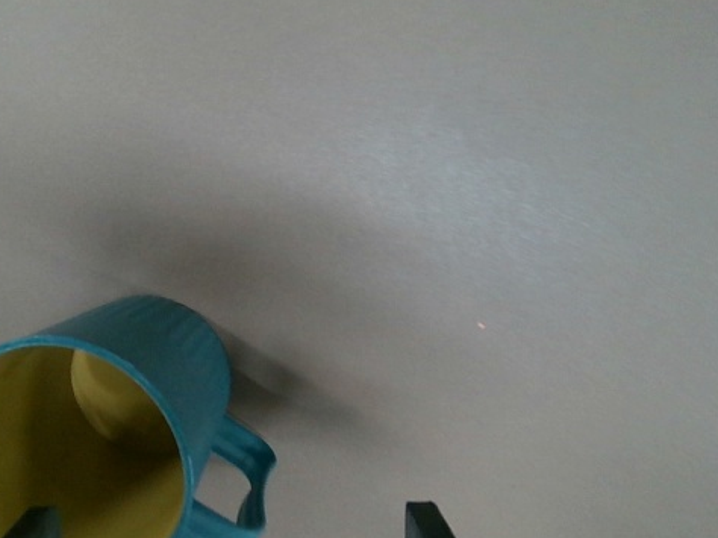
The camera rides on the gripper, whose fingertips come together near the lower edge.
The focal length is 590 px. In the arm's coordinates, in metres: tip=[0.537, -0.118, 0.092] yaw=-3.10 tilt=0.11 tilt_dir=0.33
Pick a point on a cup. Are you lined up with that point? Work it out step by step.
Cup: at (155, 375)
Going straight down, the gripper lands at: (268, 404)
Error right in the image ≈ -0.025 m
Error up in the image ≈ 0.036 m
Image right, in the arm's axes = (cos(yaw), sin(yaw)) = (cos(-3.10), sin(-3.10)) = (-0.999, -0.042)
Image up, in the arm's axes = (-sin(yaw), cos(yaw)) = (0.042, -0.999)
Move = error right * image right + error up * image up = -0.025 * (-0.999, -0.042) + 0.036 * (0.042, -0.999) = (0.026, -0.035) m
Target = tip + move = (0.537, -0.118) + (0.026, -0.035) = (0.563, -0.153) m
Length of the move = sqrt(0.026^2 + (-0.035)^2) = 0.044 m
Lined up (within 0.02 m)? 0.044 >= 0.02, so no
